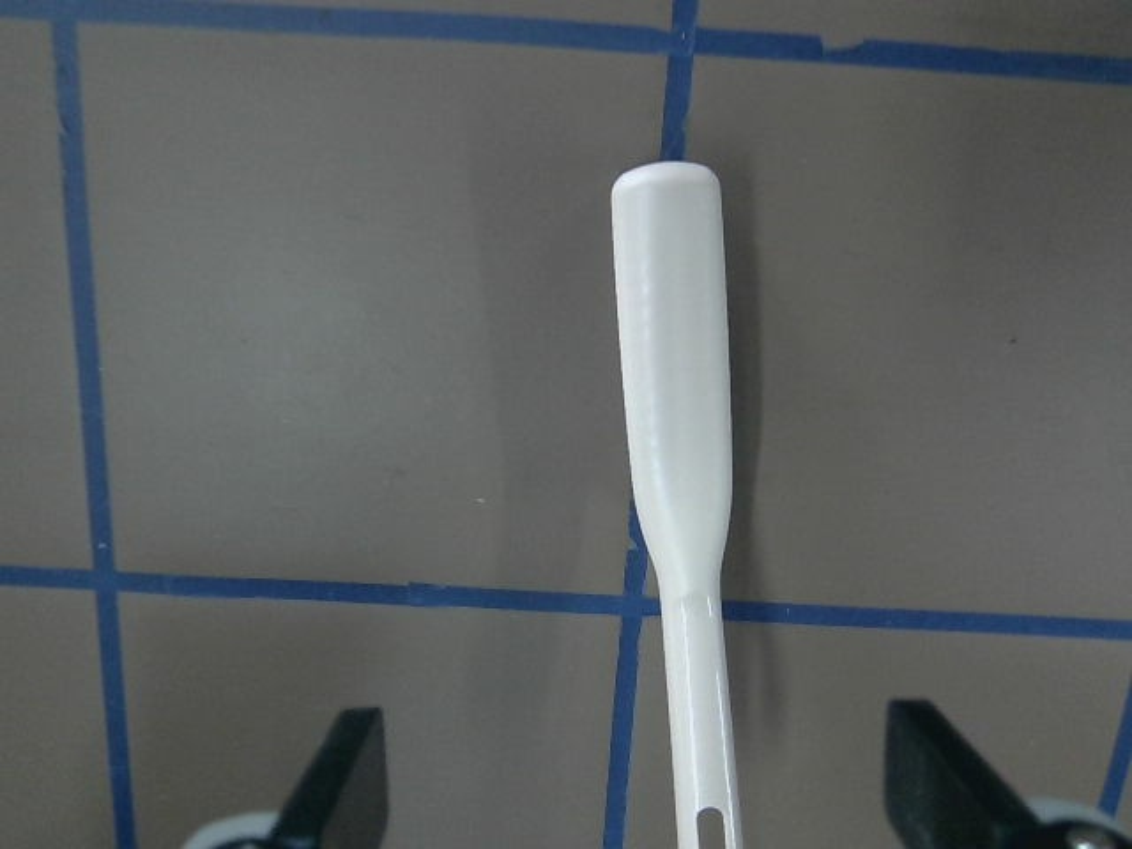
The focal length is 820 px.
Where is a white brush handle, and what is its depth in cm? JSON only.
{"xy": [665, 202], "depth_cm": 28.0}
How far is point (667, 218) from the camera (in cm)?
28.1
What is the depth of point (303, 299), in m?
0.342
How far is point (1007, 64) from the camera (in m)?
0.324
